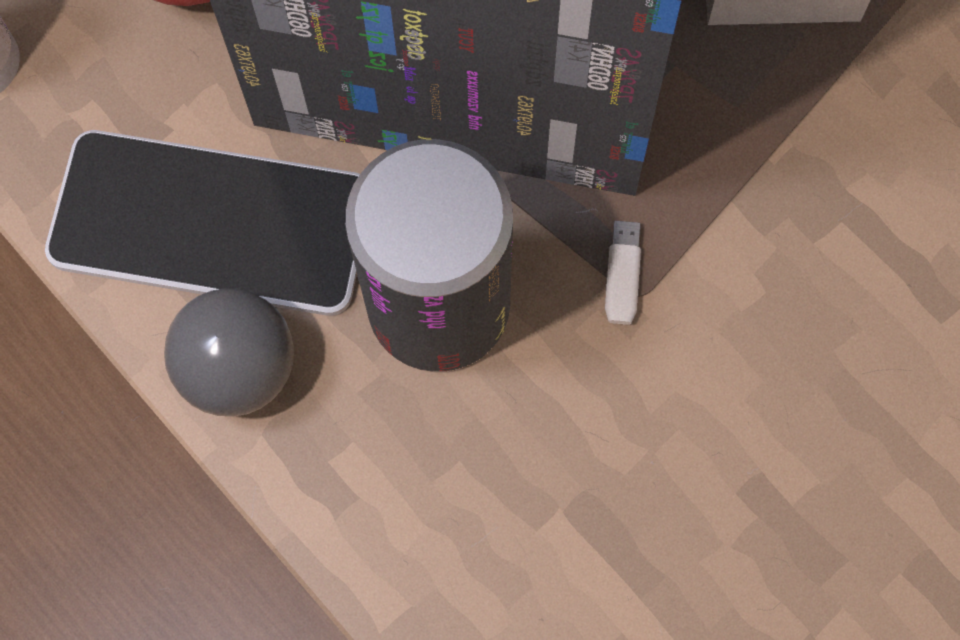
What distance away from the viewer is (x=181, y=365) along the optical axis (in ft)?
2.254

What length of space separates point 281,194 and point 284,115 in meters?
0.037

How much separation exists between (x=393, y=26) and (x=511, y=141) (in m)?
0.105

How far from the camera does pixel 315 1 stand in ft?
2.067

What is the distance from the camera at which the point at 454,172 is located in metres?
0.633

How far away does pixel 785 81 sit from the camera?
77.3 cm

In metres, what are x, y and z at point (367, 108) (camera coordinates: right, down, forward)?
(-0.051, -0.095, 0.721)

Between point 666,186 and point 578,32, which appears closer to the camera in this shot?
point 578,32

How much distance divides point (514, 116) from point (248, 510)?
0.211m

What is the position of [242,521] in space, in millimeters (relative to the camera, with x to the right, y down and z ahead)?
(-241, 204, 1625)

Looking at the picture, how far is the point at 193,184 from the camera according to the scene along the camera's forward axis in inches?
29.69

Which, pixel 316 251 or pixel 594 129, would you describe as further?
pixel 316 251

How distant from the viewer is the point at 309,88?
71.2 cm

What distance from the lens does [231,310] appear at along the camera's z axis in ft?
2.258

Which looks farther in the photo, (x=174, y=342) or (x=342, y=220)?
(x=342, y=220)

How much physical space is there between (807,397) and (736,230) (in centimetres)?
8.6

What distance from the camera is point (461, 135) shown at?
2.390ft
